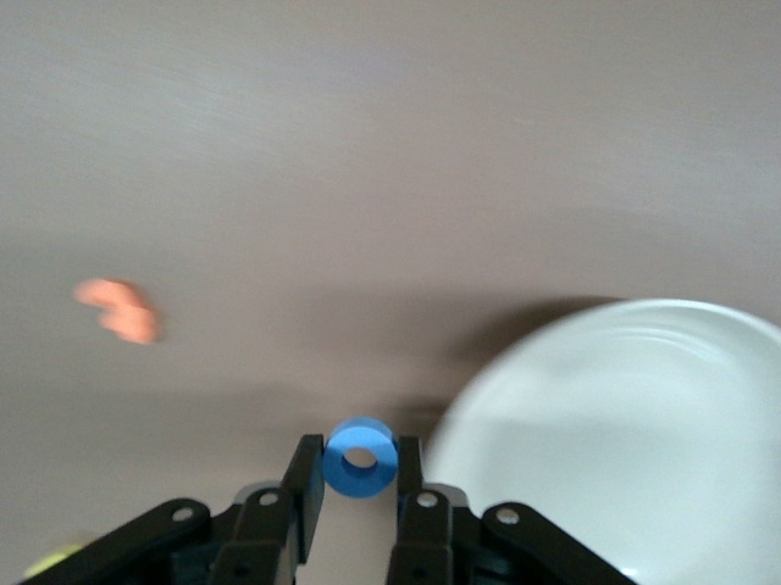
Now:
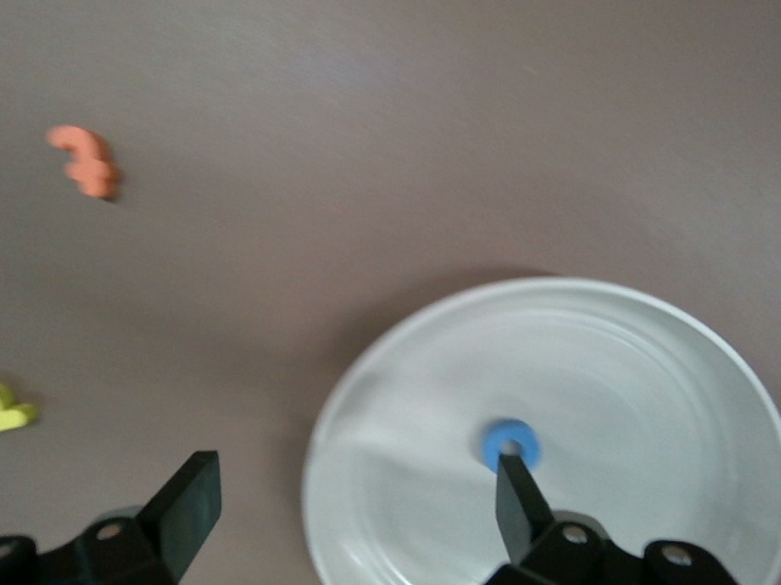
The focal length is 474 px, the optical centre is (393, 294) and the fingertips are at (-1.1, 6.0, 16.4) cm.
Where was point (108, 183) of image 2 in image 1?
[152, 326]
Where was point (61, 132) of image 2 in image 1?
[90, 288]
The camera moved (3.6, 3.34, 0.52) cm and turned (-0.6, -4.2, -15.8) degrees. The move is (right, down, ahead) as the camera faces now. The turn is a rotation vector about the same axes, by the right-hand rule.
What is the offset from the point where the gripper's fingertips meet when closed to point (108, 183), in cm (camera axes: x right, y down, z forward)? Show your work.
In image 1: (152, 326)
Lens distortion: small
Corrected for the turn = (152, 326) rotated by (0.6, 4.2, 15.8) degrees = (195, 260)
Parallax in x = 195 - 108 = 87 px
Pixels from centre = 195 - 393 = -198 px
Depth = (focal length * move right - pixels from centre * move ahead) / parallax = (474 * 3.6 - (-198) * 0.52) / 87 = (1706.4 - (-102.96)) / 87 = 1809.36 / 87 = 20.8 cm
Right of the camera = (x - centre x) * depth / focal length = (108 - 393) * 20.8 / 474 = -12.5 cm
Down from the camera = (y - centre y) * depth / focal length = (183 - 294) * 20.8 / 474 = -4.9 cm
Offset = (right, down, depth) - fingertips = (-12.5, -4.9, 20.8) - (-1.1, 6.0, 16.4) = (-11.4, -10.9, 4.4) cm
If I closed now, would that point be between the fingertips? no
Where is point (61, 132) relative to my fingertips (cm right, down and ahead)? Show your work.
In image 1: (90, 288)
Lens distortion: small
Corrected for the turn = (90, 288) rotated by (0.6, 4.2, 15.8) degrees = (149, 209)
Parallax in x = 149 - 61 = 88 px
Pixels from centre = 149 - 393 = -244 px
Depth = (focal length * move right - pixels from centre * move ahead) / parallax = (474 * 3.6 - (-244) * 0.52) / 88 = (1706.4 - (-126.88)) / 88 = 1833.28 / 88 = 20.8 cm
Right of the camera ≈ -14.7 cm
Down from the camera ≈ -7.3 cm
Offset = (right, down, depth) - fingertips = (-14.7, -7.3, 20.8) - (-1.1, 6.0, 16.4) = (-13.6, -13.3, 4.4) cm
If I closed now, would that point be between the fingertips? no
